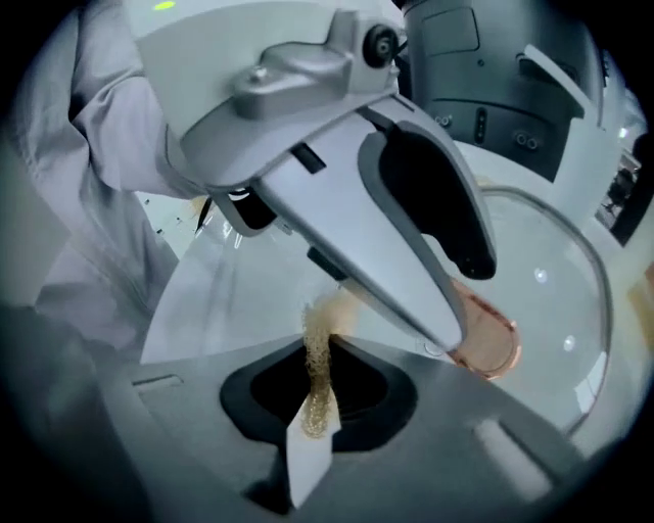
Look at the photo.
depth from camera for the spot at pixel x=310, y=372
7 cm
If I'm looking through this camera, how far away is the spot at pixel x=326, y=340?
8 cm
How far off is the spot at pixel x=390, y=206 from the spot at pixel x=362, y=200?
1 cm
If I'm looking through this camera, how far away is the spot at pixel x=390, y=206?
5 cm
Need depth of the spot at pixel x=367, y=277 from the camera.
5 cm
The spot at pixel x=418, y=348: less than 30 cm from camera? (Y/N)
Y
